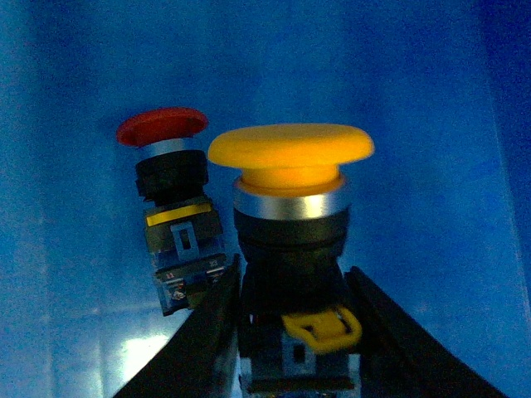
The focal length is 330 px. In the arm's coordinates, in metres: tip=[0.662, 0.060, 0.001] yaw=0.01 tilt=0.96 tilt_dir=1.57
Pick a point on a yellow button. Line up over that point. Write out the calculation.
Yellow button: pixel (290, 191)
Going straight down, the gripper lands at: (291, 277)
Offset right in the image: about -0.004 m
Offset up in the image: about 0.014 m
Image right, in the arm's axes = (cos(yaw), sin(yaw)) = (cos(0.01), sin(0.01)) = (1.000, 0.010)
Image up, in the arm's axes = (-sin(yaw), cos(yaw)) = (-0.010, 1.000)
Move = offset right * image right + offset up * image up = -0.004 * (1.000, 0.010) + 0.014 * (-0.010, 1.000) = (-0.004, 0.014) m
Goal = tip + move = (0.662, 0.060) + (-0.004, 0.014) = (0.658, 0.074) m
Distance to move = sqrt((-0.004)^2 + 0.014^2) = 0.015 m
Lined up already (within 0.02 m)? 0.015 < 0.02, so yes
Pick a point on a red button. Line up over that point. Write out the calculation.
Red button: pixel (170, 177)
Going straight down, the gripper lands at: (291, 277)
Offset right in the image: about -0.049 m
Offset up in the image: about 0.045 m
Image right, in the arm's axes = (cos(yaw), sin(yaw)) = (cos(0.01), sin(0.01)) = (1.000, 0.010)
Image up, in the arm's axes = (-sin(yaw), cos(yaw)) = (-0.010, 1.000)
Move = offset right * image right + offset up * image up = -0.049 * (1.000, 0.010) + 0.045 * (-0.010, 1.000) = (-0.049, 0.045) m
Goal = tip + move = (0.662, 0.060) + (-0.049, 0.045) = (0.613, 0.105) m
Distance to move = sqrt((-0.049)^2 + 0.045^2) = 0.067 m
Lined up already (within 0.02 m)? 0.067 >= 0.02, so no
